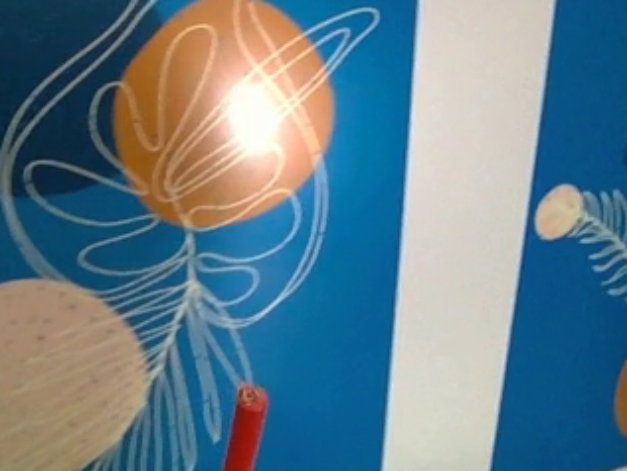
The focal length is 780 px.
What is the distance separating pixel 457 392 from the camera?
0.726 meters

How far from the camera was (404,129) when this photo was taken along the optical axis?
61.0cm

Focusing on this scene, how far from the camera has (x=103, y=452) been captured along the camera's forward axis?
581 mm

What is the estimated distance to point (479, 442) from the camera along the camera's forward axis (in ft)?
2.495

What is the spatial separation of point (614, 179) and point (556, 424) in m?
0.251

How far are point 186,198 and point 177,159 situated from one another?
3.0cm

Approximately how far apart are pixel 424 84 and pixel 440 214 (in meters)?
0.109

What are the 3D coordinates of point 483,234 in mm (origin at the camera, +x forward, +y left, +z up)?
(678, -142, 0)

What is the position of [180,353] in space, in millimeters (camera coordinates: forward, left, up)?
(585, 101, -90)

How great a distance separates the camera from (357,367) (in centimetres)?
66.5

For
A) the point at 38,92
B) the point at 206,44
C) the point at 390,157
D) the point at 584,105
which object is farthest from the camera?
the point at 584,105

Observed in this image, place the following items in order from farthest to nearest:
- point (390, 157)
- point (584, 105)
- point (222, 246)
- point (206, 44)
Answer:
1. point (584, 105)
2. point (390, 157)
3. point (222, 246)
4. point (206, 44)

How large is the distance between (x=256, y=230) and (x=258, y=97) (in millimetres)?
98

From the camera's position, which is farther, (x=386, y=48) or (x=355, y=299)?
(x=355, y=299)

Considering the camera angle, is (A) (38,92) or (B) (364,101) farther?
(B) (364,101)

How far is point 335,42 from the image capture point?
562 millimetres

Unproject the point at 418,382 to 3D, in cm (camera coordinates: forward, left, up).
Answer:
(70.1, -9.2, -13.1)

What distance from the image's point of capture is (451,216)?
657 millimetres

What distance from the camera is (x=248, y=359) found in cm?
61.4

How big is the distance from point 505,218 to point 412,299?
0.105 meters

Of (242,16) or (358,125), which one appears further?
(358,125)

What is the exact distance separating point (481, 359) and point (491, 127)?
0.703 ft

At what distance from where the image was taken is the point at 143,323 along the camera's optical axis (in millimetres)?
563
